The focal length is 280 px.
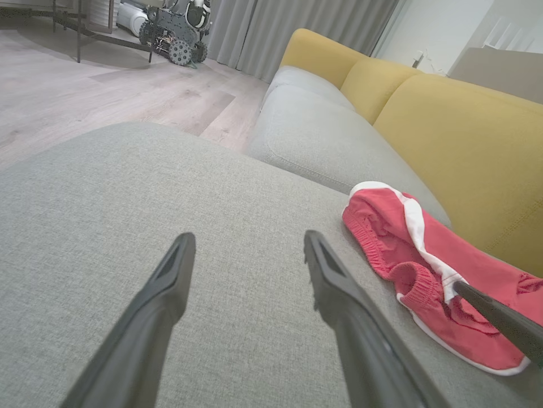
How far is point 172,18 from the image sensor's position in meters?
2.446

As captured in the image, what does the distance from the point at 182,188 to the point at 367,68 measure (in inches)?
85.03

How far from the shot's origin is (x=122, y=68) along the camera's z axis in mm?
1770

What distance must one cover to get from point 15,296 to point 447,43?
7.636 feet

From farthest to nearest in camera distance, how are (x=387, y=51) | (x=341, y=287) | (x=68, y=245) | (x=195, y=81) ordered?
1. (x=387, y=51)
2. (x=195, y=81)
3. (x=68, y=245)
4. (x=341, y=287)

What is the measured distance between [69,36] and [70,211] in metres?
2.465

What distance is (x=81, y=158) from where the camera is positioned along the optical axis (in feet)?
0.997

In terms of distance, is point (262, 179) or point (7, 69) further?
point (7, 69)

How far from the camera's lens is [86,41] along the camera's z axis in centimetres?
194.6

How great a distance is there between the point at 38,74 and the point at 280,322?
5.521 feet

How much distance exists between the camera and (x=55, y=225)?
212 mm

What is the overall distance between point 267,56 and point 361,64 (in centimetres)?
139.7

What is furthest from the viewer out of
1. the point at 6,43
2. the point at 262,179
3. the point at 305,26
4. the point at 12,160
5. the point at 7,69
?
the point at 305,26

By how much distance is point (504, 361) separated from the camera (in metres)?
0.264

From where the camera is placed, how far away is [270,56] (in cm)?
329.5

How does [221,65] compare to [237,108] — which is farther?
[221,65]

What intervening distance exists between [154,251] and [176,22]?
2.889 m

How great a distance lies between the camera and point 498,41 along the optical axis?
60.74 inches

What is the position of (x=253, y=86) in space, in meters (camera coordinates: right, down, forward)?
(-0.194, -1.233, 2.944)

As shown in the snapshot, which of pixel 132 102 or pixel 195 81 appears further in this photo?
pixel 195 81

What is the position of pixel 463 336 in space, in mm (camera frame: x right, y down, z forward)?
(188, 130, 274)

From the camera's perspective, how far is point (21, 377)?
13.1 cm

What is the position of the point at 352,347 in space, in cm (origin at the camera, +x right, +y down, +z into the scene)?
(2.0, 3.5, 6.7)
